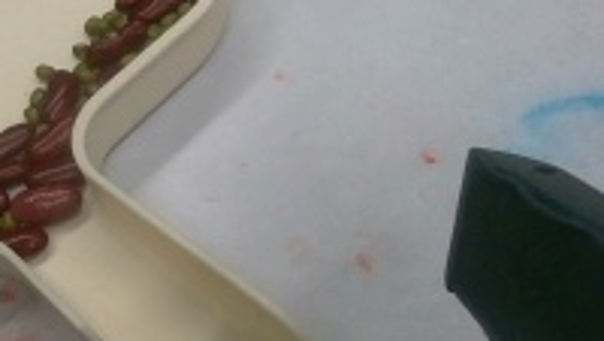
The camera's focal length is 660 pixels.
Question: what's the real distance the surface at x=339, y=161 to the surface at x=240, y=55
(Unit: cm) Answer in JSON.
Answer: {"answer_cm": 4.1}

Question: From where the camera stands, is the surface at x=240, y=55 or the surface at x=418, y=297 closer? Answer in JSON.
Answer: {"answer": "surface at x=418, y=297"}

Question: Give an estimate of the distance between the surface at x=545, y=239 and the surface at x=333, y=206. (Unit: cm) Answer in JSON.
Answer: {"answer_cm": 6.2}

